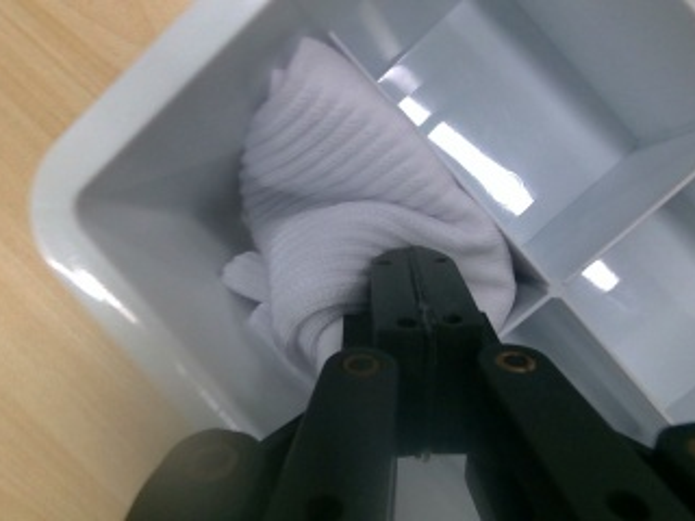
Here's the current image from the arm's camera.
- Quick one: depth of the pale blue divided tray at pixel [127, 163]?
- 3.4 in
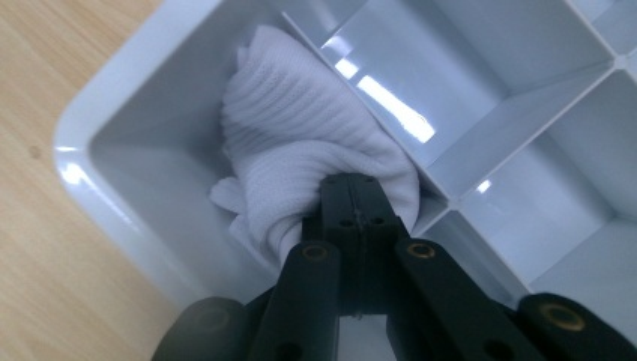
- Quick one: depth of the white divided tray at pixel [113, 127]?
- 3.0 in
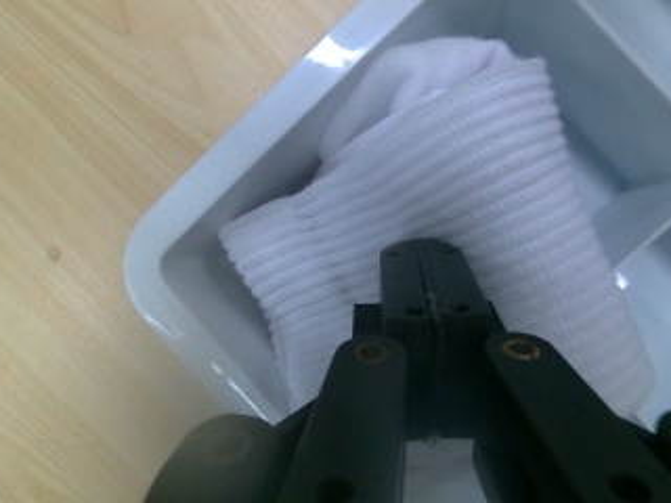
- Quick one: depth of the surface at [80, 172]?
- 7.6 in
